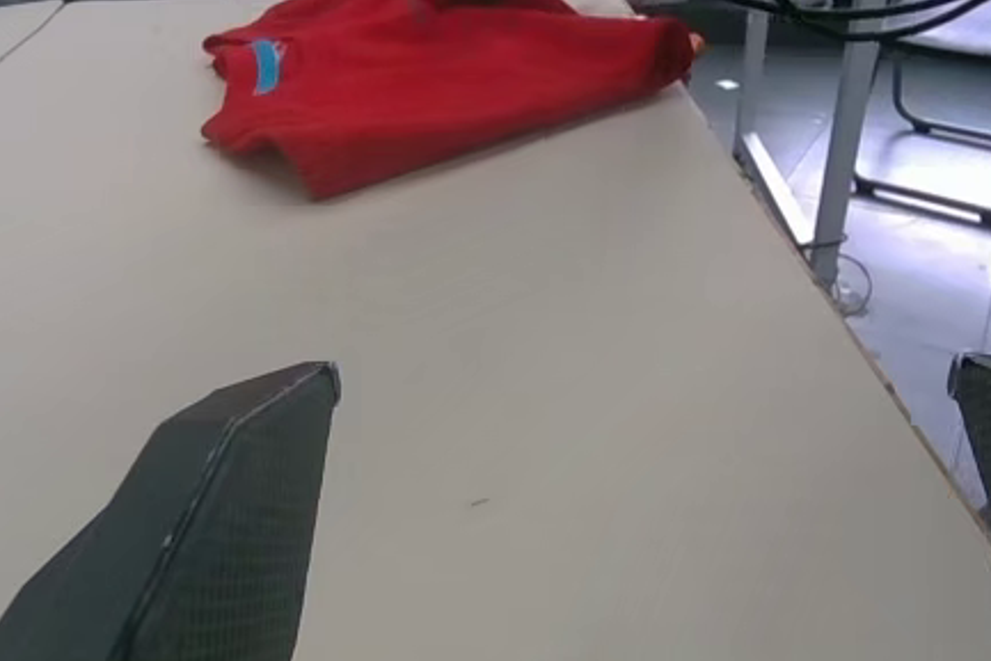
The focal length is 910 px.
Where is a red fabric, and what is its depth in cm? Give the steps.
Pixel: (403, 65)
Endpoints: (204, 131), (577, 13)
Apparent span = √((577 - 204)² + (131 - 13)²) = 391 px
Actual span ≈ 20.1 cm
Distance from the camera = focal length × actual span / apparent span = 910 × 20.1 / 391 = 46.8 cm
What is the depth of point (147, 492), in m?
0.068
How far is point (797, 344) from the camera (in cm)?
27.3
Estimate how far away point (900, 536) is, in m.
0.207
